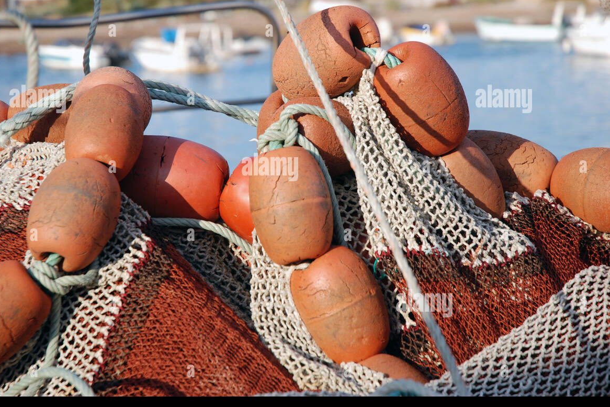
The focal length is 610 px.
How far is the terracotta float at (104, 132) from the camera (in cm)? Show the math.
Endpoints: (117, 86), (117, 180)
Real span ≈ 31.2 cm
Span in pixels = 180 - 86 = 94 px
Distance from the camera = focal length * real span / span in pixels = 610 * 31.2 / 94 = 202.5 cm
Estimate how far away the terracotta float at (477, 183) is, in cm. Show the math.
Endpoints: (455, 148), (504, 211)
Real span ≈ 29.5 cm
Span in pixels = sqrt((504 - 455)^2 + (211 - 148)^2) = 80 px
Distance from the camera = focal length * real span / span in pixels = 610 * 29.5 / 80 = 224.9 cm
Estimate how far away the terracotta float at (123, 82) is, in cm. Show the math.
Endpoints: (78, 82), (152, 110)
Real span ≈ 29.6 cm
Span in pixels = sqrt((152 - 78)^2 + (110 - 82)^2) = 79 px
Distance from the camera = focal length * real span / span in pixels = 610 * 29.6 / 79 = 228.6 cm
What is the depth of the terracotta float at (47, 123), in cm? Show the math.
Endpoints: (7, 113), (69, 113)
Real span ≈ 25.3 cm
Span in pixels = 69 - 7 = 62 px
Distance from the camera = focal length * real span / span in pixels = 610 * 25.3 / 62 = 248.9 cm
